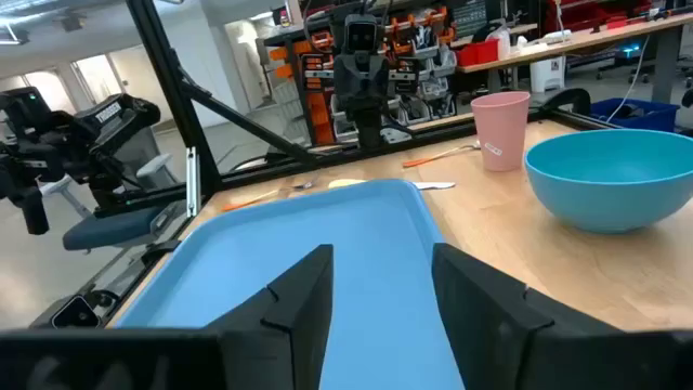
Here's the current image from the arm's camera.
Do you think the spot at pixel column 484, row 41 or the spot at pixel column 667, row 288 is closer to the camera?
the spot at pixel column 667, row 288
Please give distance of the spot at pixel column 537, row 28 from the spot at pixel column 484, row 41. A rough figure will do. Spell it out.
five feet
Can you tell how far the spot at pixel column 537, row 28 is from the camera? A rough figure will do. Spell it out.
ten feet
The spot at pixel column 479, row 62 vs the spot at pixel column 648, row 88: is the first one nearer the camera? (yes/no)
yes
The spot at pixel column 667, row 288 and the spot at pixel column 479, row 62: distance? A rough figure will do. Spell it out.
seven feet
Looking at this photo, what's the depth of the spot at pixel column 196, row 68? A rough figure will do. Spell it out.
sixteen feet
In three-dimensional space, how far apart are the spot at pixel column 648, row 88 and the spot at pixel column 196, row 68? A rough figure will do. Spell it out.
sixteen feet
